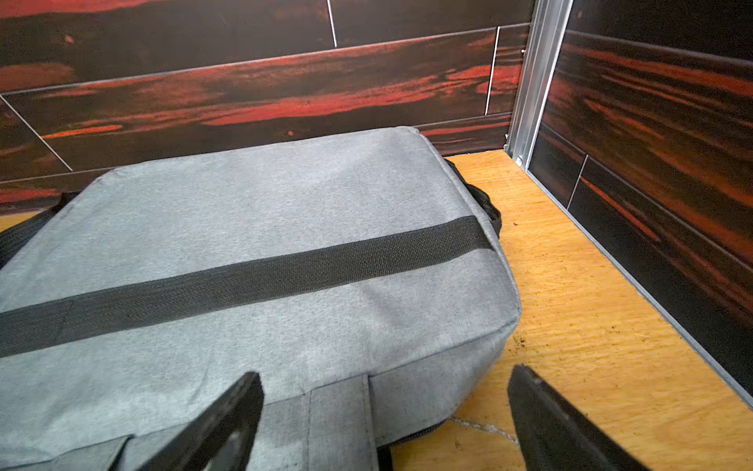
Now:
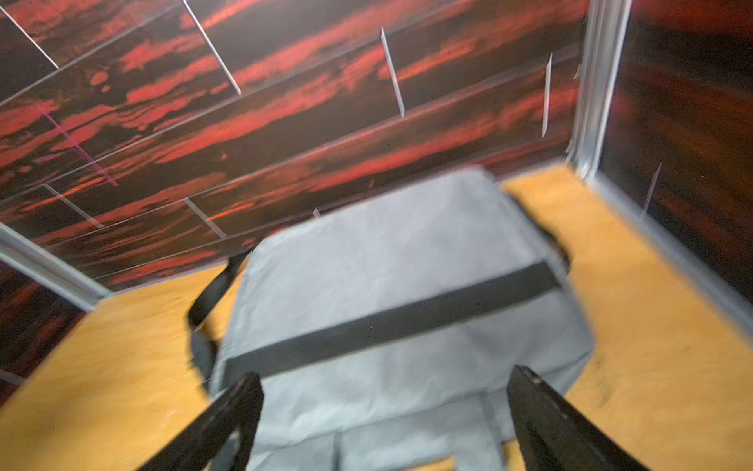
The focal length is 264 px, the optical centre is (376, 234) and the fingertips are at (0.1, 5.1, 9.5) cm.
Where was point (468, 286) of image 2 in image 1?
[377, 237]
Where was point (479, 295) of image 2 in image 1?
[388, 248]
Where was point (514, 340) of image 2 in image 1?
[424, 303]
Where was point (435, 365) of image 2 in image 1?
[313, 334]
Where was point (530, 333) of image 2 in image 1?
[446, 295]
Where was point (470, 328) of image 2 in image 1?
[370, 287]
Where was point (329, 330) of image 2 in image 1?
[167, 281]
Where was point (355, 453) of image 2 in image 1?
out of view
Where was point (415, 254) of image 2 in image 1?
[319, 199]
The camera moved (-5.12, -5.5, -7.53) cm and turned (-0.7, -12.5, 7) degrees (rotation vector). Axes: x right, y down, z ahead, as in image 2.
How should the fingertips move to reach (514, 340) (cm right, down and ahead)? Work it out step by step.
Match in image 1: (424, 303)
Lens distortion: small, but non-square pixels can throw off triangulation
Depth ≈ 23.8 cm
Right of the camera ≈ 12.4 cm
Down from the camera ≈ 8.9 cm
Offset = (right, down, depth) - fingertips = (12.4, 8.9, 23.8) - (0.1, 5.1, 9.5) = (12.3, 3.8, 14.3) cm
Would closing now pinch that exact spot? no
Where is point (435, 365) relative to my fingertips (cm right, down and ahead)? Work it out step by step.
Match in image 1: (313, 334)
Lens distortion: small
Corrected for the turn = (313, 334) rotated by (0.7, 12.5, -7) degrees = (384, 331)
Shift in x = 384 - 435 = -51 px
Pixels from centre = 384 - 376 = 8 px
Depth = (focal length · move right - pixels from centre · move ahead) / shift = (264 · (-5.12) - 8 · (-7.53)) / (-51) = (-1351.68 - (-60.24)) / (-51) = -1291.44 / (-51) = 25.3 cm
Right of the camera ≈ 5.7 cm
Down from the camera ≈ 11.7 cm
Offset = (right, down, depth) - fingertips = (5.7, 11.7, 25.3) - (0.1, 5.1, 9.5) = (5.6, 6.6, 15.8) cm
Would closing now pinch that exact spot? no
